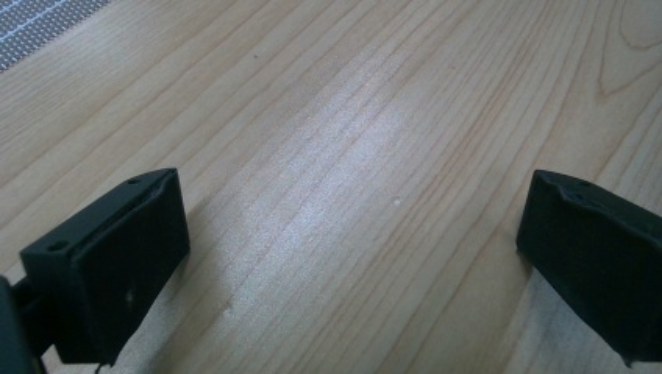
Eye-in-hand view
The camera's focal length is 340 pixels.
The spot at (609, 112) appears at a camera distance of 0.115 metres.
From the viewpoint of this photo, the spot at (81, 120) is 0.110 metres away.
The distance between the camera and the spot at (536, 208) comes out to 0.080 metres.
